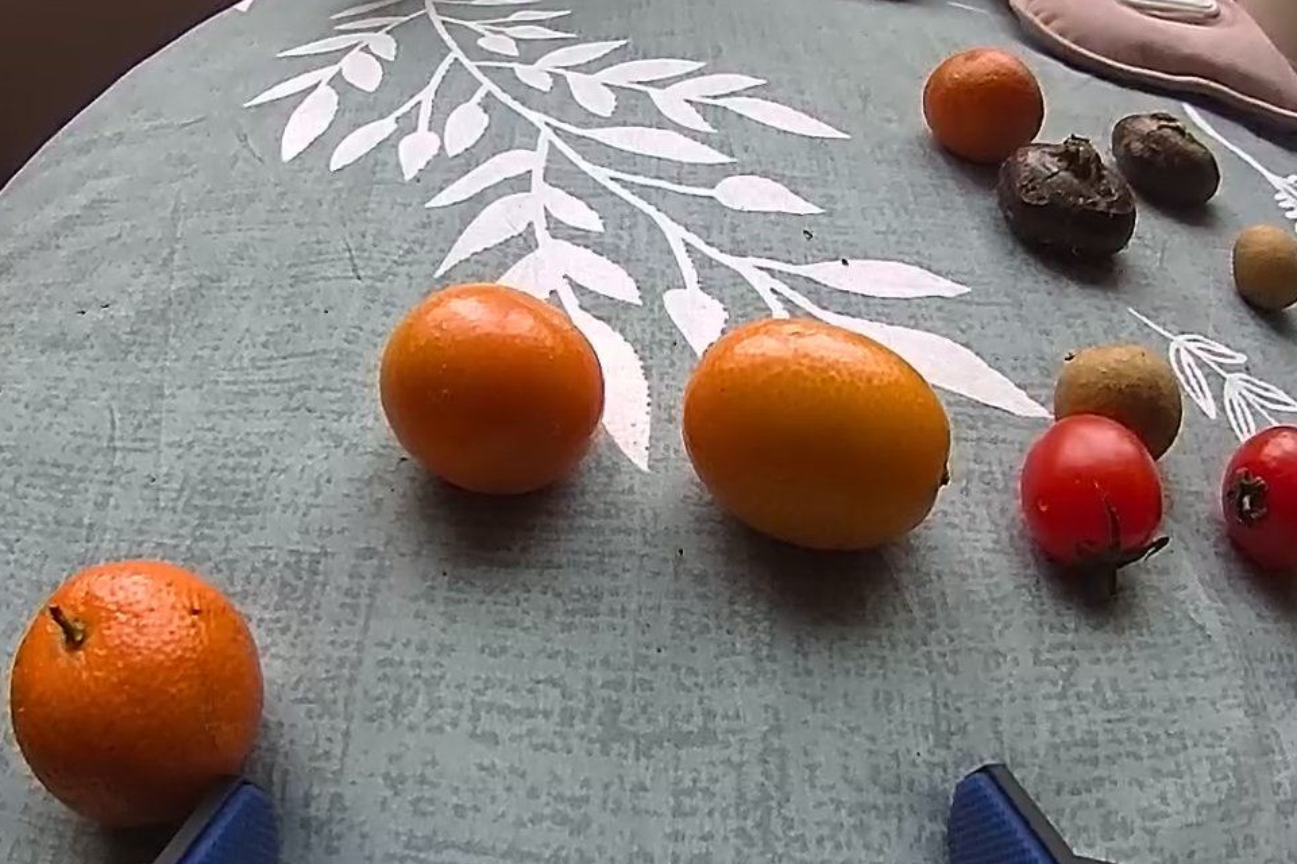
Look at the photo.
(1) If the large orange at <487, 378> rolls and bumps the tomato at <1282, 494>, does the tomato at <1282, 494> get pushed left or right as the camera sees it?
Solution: Right
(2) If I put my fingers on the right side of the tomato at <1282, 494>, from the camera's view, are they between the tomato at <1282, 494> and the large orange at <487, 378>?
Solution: No
